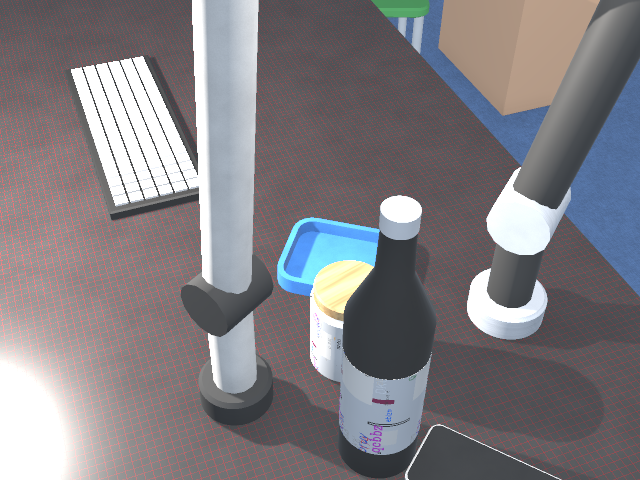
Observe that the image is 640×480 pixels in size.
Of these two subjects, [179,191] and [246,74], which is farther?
[179,191]

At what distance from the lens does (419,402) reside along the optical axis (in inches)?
28.42

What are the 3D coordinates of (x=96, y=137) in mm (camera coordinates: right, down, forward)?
(-307, -141, 1140)

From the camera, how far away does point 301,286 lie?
94.0 centimetres

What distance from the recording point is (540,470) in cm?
77.7

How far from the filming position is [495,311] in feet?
2.91

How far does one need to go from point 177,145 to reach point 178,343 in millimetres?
338

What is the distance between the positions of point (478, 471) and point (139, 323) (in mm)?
394

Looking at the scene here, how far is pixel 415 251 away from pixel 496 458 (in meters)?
0.28

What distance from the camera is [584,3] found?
8.531 ft

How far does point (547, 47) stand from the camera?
2664 mm

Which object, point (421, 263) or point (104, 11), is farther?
point (104, 11)

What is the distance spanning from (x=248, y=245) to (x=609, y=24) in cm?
33.6

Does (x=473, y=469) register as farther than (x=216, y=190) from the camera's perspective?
Yes

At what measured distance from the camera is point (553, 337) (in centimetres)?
90.7

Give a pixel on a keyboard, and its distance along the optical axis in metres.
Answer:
(133, 137), 1.140 metres

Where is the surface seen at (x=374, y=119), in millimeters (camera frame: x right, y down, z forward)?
(79, -175, 1207)

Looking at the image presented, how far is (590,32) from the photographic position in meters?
0.67
